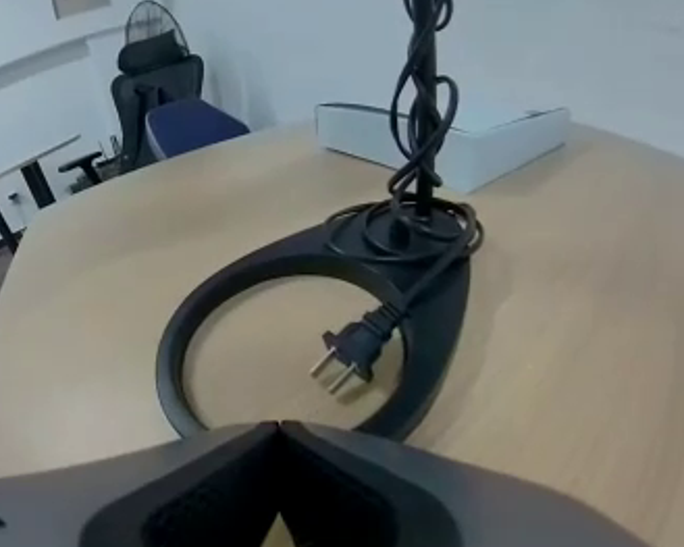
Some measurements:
1. What distance is the flat white box at (483,157) from the camera at in m? Format: JSON
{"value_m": 0.278}
2. Check whether the distance from the camera to the spot at (500,412) is below 0.05 metres. Format: JSON
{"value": false}
3. What's the distance between the plug at (346,352) and the flat white box at (483,157) in m? Format: JSON
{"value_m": 0.238}
4. Compare the depth of the spot at (267,148) and the plug at (346,352). Which is farther? Format: JSON
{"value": "spot at (267,148)"}
